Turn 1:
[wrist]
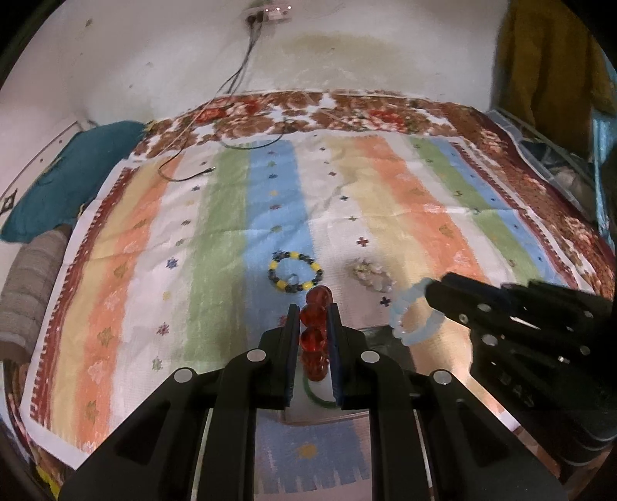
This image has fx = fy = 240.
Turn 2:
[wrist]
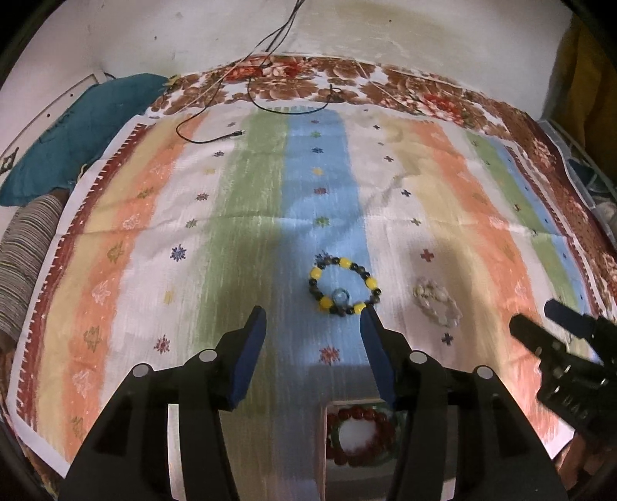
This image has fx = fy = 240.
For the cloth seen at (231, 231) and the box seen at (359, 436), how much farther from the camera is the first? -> 128 mm.
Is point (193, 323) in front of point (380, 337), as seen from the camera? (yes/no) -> No.
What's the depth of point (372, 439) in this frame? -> 169 mm.
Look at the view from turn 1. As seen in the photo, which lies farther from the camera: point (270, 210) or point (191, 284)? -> Point (270, 210).
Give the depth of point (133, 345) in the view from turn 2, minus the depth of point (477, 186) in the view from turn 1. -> -351 mm.
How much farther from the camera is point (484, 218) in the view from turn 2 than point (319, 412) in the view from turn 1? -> 115 mm.
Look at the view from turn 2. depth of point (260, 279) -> 268 mm.
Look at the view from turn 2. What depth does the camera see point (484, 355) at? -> 219 mm.
